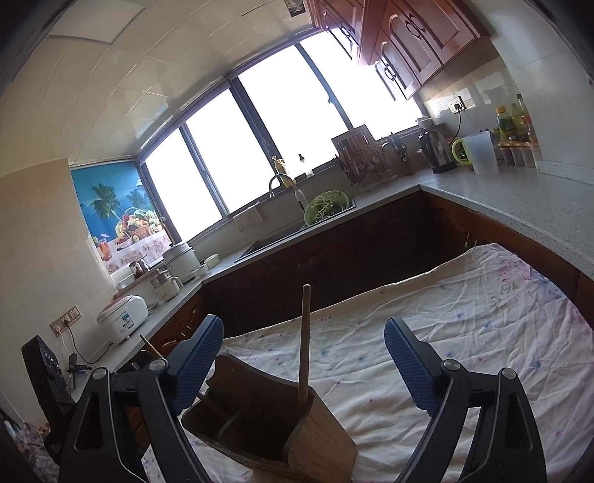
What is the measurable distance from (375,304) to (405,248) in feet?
2.65

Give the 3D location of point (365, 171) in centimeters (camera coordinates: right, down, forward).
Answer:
(40.5, -52.9, 135.2)

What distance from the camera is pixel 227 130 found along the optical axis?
1759mm

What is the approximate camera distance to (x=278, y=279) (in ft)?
4.29

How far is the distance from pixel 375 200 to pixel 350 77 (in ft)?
3.97

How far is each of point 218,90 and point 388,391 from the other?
229.8 centimetres

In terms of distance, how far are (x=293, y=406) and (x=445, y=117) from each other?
1.80 meters

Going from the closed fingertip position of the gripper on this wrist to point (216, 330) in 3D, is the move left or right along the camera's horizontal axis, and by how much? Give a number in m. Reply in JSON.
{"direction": "left", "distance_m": 0.046}

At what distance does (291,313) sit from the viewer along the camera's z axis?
1.39 meters

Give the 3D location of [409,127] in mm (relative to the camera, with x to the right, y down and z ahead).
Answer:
(845, -1004, 1452)

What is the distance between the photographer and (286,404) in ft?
0.56

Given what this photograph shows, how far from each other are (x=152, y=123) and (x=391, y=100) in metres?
2.15

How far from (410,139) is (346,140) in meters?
0.46

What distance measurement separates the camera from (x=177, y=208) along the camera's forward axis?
6.898ft

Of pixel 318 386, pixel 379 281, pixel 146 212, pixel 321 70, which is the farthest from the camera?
pixel 146 212

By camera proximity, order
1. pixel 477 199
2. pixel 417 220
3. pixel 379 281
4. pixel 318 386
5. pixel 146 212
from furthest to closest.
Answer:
pixel 146 212, pixel 379 281, pixel 417 220, pixel 477 199, pixel 318 386

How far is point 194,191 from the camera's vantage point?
6.587 ft

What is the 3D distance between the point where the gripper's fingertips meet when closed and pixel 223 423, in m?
0.19

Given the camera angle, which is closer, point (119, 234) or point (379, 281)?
point (379, 281)

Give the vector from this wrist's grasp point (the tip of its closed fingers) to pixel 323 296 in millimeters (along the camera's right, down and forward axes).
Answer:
(124, 204, 1177)

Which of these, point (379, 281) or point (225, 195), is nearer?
point (379, 281)

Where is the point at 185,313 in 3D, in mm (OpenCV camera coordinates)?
(-687, 343, 1201)

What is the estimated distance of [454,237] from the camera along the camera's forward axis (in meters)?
0.79

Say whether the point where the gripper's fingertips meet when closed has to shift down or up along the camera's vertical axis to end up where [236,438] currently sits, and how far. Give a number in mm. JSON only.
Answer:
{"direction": "down", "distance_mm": 127}

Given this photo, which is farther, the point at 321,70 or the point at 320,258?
the point at 321,70

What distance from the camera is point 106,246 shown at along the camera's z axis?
4.453 feet

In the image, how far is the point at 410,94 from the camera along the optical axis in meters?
0.98
